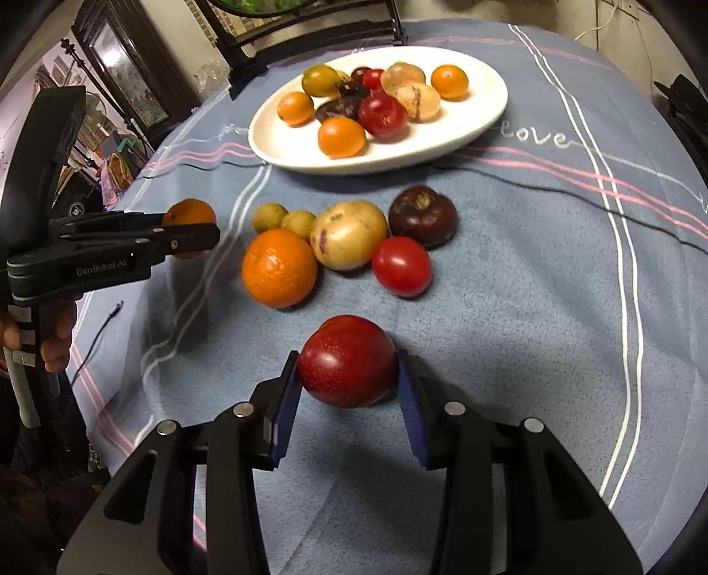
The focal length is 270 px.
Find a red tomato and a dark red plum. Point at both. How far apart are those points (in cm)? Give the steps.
Red tomato: pixel (402, 266), depth ≈ 13.0 cm
Dark red plum: pixel (348, 361), depth ≈ 9.9 cm
Difference in the image plane ≈ 4.6 cm
Depth difference = 13.0 − 9.9 = 3.1 cm
Total distance = √(difference in the image plane² + depth difference²) = √(4.6² + 3.1²) = 5.5 cm
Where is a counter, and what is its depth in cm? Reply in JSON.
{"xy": [531, 288], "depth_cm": 12.4}
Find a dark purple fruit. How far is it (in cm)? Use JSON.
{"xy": [422, 217], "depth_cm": 14.3}
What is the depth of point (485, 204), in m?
0.15
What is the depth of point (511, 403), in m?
0.10
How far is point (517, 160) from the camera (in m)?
0.16
